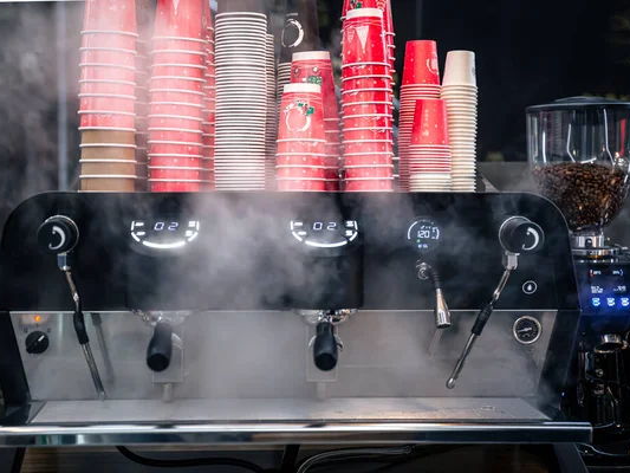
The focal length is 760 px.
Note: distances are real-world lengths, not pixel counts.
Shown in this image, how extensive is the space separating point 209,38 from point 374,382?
0.55 meters

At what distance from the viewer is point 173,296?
971 millimetres

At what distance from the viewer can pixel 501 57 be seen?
159 centimetres

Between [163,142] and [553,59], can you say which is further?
[553,59]

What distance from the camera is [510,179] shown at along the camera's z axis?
1585mm

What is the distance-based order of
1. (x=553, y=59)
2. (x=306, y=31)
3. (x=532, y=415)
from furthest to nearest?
(x=553, y=59) → (x=306, y=31) → (x=532, y=415)

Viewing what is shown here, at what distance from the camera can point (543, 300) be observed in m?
1.03

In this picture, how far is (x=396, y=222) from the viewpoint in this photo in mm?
1016

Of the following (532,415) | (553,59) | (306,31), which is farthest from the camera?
(553,59)

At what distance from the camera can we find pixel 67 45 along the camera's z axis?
5.22ft

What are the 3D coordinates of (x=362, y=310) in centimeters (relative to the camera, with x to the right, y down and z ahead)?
(7, 10, 105)

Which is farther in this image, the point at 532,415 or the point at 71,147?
the point at 71,147

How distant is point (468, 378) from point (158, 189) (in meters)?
0.51

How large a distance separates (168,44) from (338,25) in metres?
0.60

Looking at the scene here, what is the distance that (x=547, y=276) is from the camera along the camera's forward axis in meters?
1.03

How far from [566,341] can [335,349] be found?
1.10 ft

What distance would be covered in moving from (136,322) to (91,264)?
0.10 metres

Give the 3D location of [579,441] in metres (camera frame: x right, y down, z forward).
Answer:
(0.33, 0.25, 0.93)

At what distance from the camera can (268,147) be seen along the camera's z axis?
1123mm

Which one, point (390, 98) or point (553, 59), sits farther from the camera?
point (553, 59)

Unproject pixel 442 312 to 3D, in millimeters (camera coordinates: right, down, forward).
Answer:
(159, 95, 944)

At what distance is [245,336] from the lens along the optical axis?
3.54ft

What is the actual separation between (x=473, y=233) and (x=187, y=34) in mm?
472
